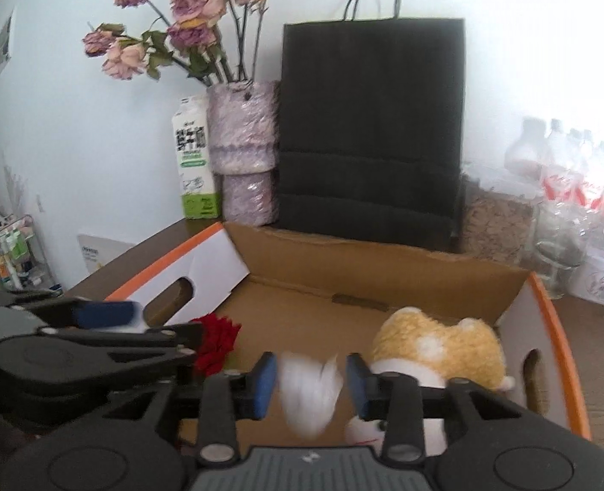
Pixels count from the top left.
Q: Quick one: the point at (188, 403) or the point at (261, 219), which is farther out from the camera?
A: The point at (261, 219).
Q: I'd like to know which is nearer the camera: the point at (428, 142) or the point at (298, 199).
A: The point at (428, 142).
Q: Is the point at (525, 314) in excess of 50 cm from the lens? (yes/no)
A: No.
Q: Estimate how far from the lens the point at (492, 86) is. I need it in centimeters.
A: Approx. 37.9 cm.
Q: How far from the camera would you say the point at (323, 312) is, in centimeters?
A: Approx. 31.2 cm.
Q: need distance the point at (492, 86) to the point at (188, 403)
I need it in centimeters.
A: Approx. 52.9 cm.
